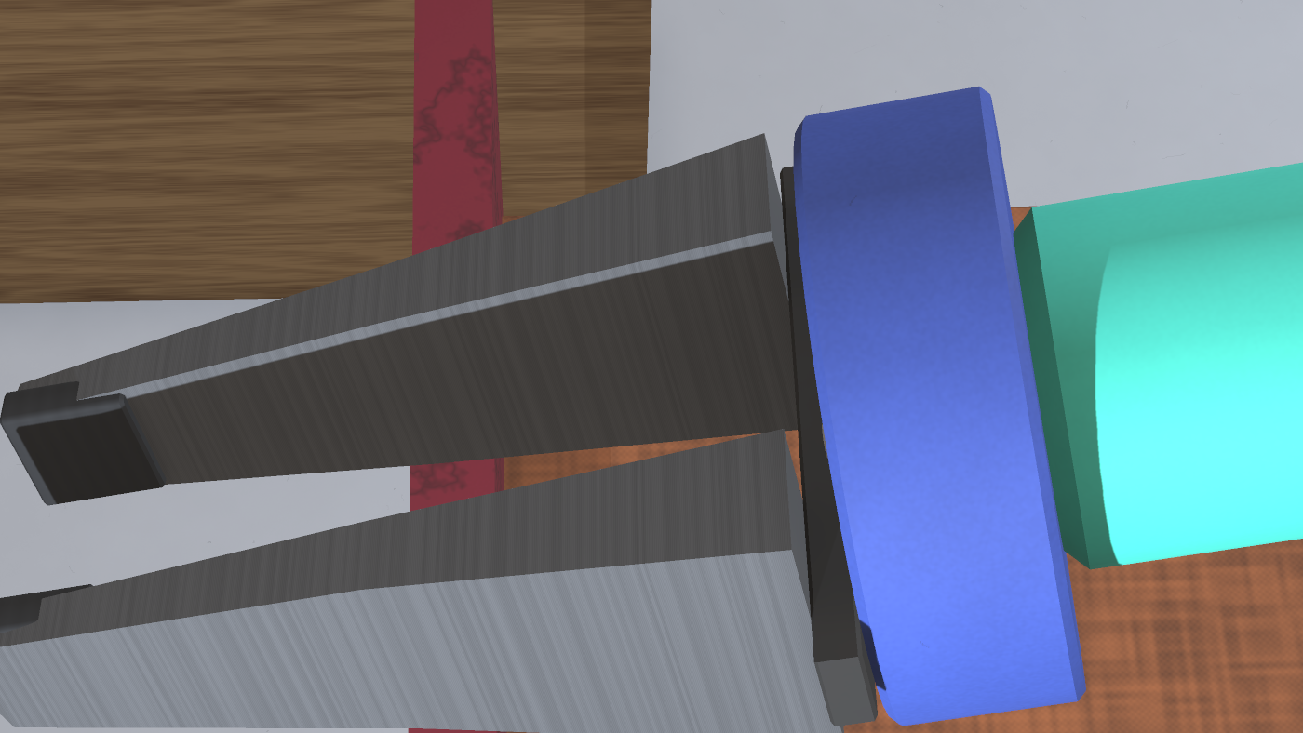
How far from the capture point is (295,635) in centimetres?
37.0

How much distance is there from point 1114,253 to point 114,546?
1417 mm

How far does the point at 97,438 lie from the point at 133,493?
135.3 centimetres

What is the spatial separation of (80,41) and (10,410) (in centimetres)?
119.7

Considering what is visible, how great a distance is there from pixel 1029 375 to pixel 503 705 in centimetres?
8.6

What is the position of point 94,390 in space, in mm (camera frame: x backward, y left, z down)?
(-406, 79, 3)

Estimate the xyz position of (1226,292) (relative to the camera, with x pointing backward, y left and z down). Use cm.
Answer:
(-35.5, -7.1, -0.9)

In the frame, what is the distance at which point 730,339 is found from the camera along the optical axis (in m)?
0.399

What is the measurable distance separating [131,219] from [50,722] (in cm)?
136.1

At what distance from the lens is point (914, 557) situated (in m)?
0.346

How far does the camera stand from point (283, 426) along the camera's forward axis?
1.345ft

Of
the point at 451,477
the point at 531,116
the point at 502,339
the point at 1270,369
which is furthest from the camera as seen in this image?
the point at 531,116

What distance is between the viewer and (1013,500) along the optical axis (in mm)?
342

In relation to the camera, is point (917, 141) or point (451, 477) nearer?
point (917, 141)

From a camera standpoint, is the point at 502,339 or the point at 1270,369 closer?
the point at 1270,369

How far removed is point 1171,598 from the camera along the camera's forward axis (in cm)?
78.6

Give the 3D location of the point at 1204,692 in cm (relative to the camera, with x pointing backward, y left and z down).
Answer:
(-77.2, -15.0, 8.8)

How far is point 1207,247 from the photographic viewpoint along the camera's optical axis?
0.359m

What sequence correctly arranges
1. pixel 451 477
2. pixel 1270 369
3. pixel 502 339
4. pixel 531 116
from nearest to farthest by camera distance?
pixel 1270 369 < pixel 502 339 < pixel 451 477 < pixel 531 116

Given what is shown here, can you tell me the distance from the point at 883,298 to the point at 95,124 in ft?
4.406

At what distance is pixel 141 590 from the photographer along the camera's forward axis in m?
0.375

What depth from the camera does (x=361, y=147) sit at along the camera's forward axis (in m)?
1.665
